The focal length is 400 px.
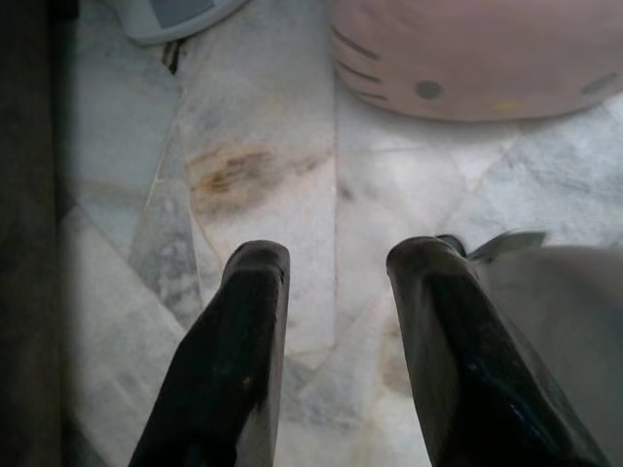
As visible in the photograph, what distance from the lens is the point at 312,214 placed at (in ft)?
2.095

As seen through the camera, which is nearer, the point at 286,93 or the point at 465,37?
the point at 465,37

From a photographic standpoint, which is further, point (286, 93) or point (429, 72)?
point (286, 93)

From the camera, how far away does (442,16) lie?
368mm

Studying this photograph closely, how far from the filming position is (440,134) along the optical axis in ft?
1.981

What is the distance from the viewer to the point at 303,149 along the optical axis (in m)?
0.641

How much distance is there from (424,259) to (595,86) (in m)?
0.518

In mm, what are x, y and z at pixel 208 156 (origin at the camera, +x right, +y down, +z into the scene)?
(-174, -128, 670)

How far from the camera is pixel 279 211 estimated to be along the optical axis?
0.648m

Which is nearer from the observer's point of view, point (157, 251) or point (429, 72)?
point (429, 72)

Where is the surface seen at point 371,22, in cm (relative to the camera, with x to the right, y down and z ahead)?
(6.3, -22.0, 41.4)

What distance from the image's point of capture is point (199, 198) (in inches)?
26.46

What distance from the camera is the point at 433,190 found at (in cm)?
60.8

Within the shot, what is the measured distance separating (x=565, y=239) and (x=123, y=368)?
2.483 feet

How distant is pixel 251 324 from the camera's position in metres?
0.062

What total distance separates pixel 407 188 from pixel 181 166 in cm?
38.1

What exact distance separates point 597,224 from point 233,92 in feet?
1.970
